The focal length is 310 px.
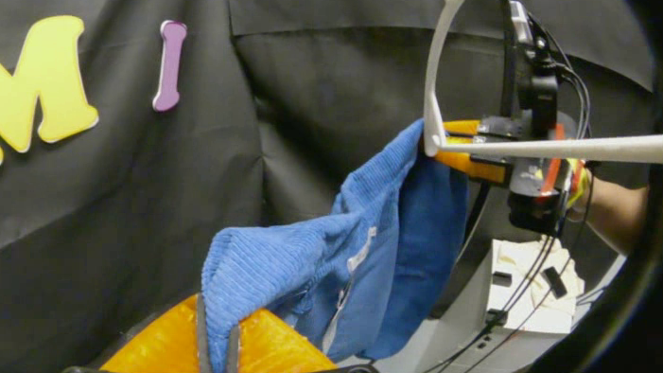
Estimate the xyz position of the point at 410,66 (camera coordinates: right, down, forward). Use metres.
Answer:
(0.230, -0.338, 0.729)

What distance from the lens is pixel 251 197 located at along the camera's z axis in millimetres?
1103

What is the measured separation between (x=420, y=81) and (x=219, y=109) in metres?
0.605

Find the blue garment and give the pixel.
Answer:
(346, 254)

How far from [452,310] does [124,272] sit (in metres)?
1.046

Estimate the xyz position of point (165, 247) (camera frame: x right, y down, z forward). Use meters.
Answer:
(-0.472, 0.216, 0.773)

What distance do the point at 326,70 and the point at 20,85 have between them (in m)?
0.754

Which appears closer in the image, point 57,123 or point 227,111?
point 57,123

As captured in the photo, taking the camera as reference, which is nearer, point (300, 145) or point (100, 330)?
point (100, 330)

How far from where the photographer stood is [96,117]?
46.5 cm

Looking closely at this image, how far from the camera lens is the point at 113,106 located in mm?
498

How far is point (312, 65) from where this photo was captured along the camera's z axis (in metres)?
0.808

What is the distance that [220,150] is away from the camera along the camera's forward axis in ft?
2.988

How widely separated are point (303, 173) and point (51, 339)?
3.285 ft

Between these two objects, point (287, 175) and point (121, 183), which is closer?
point (121, 183)

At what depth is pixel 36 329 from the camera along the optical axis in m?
0.366

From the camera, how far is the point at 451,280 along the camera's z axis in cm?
93.0

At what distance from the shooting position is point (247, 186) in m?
1.068
